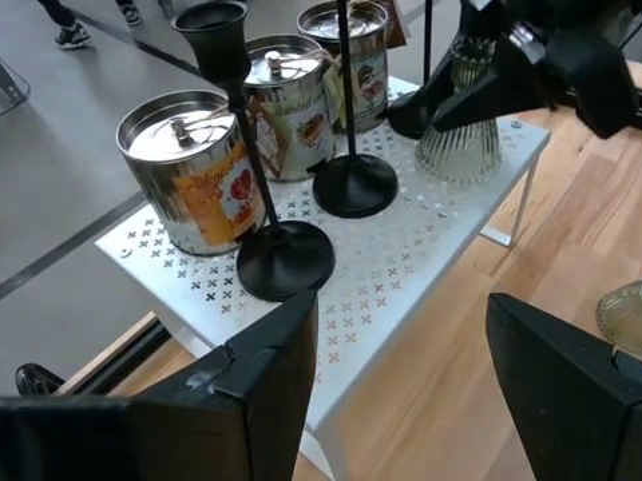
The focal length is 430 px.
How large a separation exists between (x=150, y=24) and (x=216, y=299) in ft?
11.429

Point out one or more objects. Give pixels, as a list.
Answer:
- clear ribbed glass holder (458,138)

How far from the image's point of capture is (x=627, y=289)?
39.5 cm

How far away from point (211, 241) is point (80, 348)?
4.759 ft

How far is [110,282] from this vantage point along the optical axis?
66.57 inches

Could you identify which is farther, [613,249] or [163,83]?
[163,83]

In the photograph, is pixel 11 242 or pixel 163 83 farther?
pixel 163 83

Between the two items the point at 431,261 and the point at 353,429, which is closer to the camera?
the point at 431,261

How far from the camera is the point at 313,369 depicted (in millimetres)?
101

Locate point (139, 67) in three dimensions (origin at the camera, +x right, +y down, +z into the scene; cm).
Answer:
(-111.1, -107.1, 279.3)

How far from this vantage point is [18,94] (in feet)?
8.612

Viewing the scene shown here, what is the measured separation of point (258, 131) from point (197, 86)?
8.197 feet

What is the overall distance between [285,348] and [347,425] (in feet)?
1.119

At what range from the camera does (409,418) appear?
0.380 metres

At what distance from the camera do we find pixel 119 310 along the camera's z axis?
5.249 feet

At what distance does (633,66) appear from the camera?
68.0 cm

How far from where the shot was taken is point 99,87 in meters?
2.682

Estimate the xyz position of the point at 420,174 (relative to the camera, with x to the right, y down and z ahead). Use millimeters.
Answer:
(84, -55, 356)
